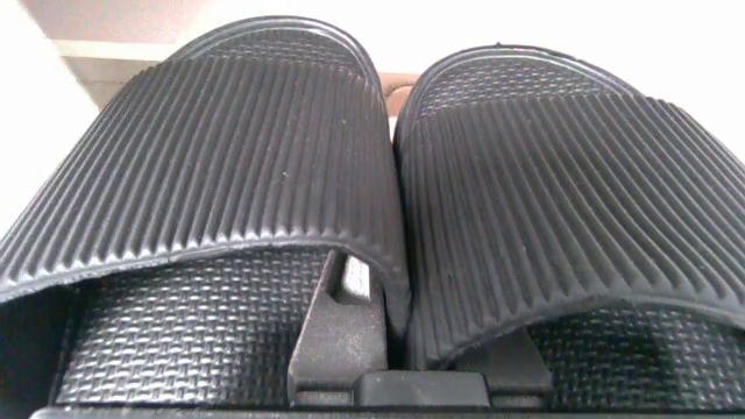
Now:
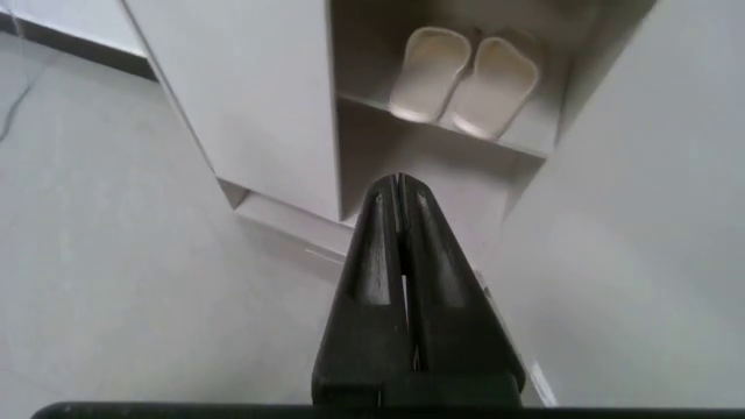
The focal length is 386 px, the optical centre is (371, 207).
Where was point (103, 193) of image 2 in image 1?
out of view
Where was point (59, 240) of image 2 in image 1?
out of view
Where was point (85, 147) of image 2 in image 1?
out of view
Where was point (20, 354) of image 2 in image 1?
out of view
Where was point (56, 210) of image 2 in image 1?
out of view
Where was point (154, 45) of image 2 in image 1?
out of view
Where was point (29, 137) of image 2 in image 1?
out of view
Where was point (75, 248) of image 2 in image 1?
out of view
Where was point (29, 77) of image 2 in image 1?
out of view
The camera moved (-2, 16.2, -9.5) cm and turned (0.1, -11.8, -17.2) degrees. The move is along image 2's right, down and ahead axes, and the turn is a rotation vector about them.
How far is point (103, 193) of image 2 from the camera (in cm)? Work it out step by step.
Same point in image 1: out of view, so can't triangulate
Depth: about 91.8 cm
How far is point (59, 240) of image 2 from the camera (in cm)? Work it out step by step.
Same point in image 1: out of view, so can't triangulate
Depth: about 86.2 cm
